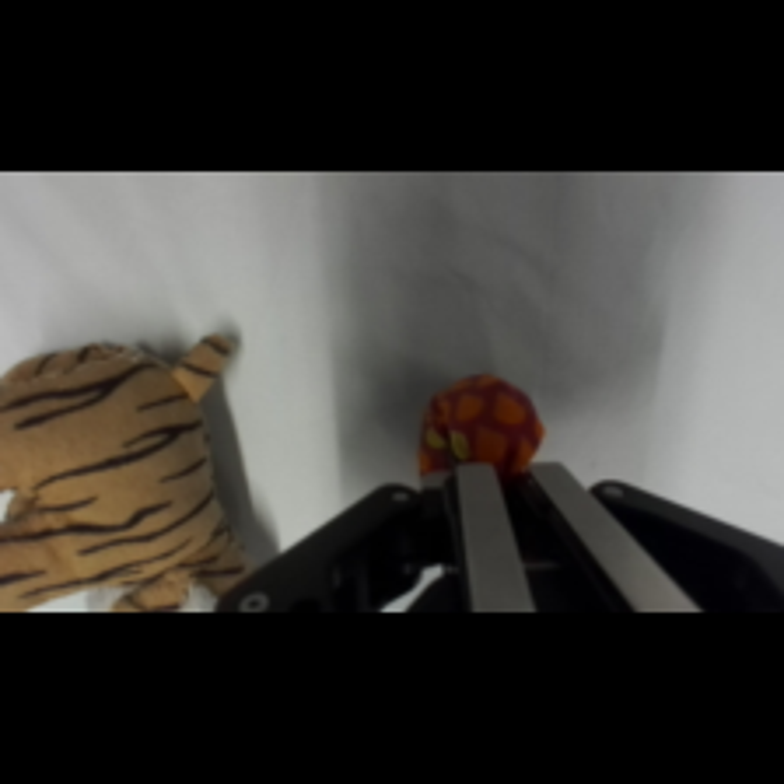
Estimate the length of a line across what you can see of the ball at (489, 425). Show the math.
Physical size: about 3.8 cm
Edges: (421, 425), (540, 425)
Size in the image = 540 - 421 = 119 px
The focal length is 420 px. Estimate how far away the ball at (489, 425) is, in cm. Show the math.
Distance = focal length * physical size / size in the image = 420 * 3.8 / 119 = 13.4 cm
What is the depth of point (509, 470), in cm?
12.7
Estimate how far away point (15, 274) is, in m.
0.16
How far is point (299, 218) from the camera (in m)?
0.15
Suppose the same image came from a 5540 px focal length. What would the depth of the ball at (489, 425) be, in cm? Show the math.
Distance = focal length * physical size / size in the image = 5540 * 3.8 / 119 = 176.9 cm
